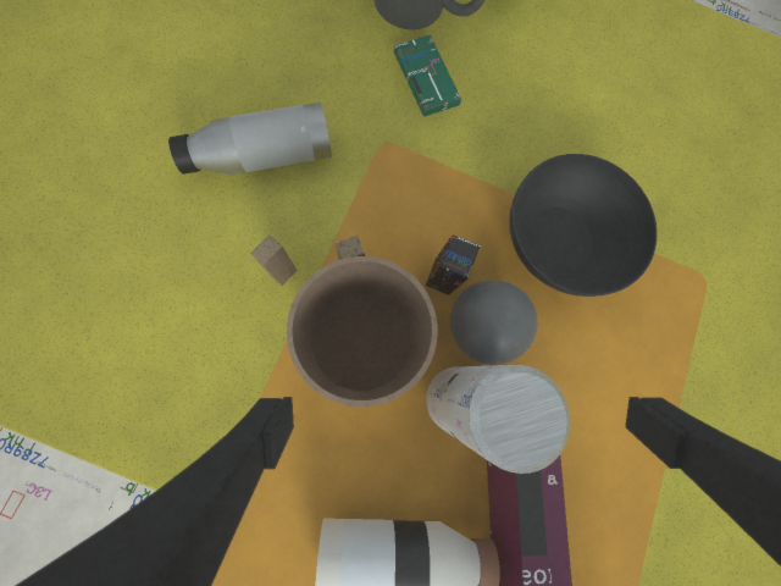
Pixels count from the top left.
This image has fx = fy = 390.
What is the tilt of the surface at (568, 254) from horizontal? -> 0 deg
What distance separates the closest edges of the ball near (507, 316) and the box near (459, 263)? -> 0.2 in
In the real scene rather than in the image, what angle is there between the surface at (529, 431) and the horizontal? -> 0 deg
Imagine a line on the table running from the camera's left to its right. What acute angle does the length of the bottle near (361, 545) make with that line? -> 3 deg
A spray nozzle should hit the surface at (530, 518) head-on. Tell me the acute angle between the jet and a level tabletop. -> 90 deg
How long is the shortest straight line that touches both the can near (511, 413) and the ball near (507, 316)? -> 0.2 in
